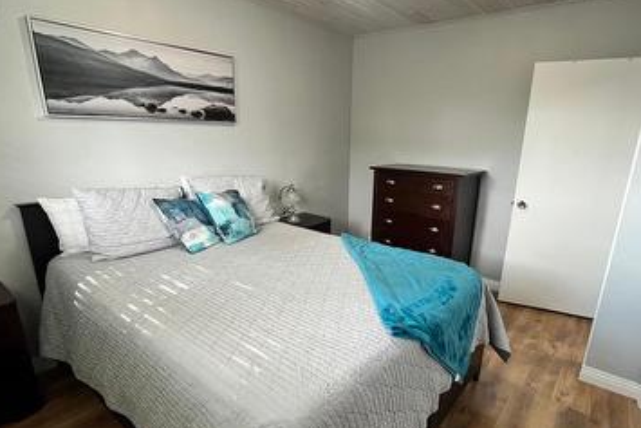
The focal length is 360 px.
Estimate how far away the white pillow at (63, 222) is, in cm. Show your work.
Endpoints: (54, 197), (80, 253)
Real size ≈ 33.2 cm
Apparent size = √((80 − 54)² + (253 − 197)²) = 62 px
Depth = focal length × real size ÷ apparent size = 360 × 33.2 ÷ 62 = 192.8 cm
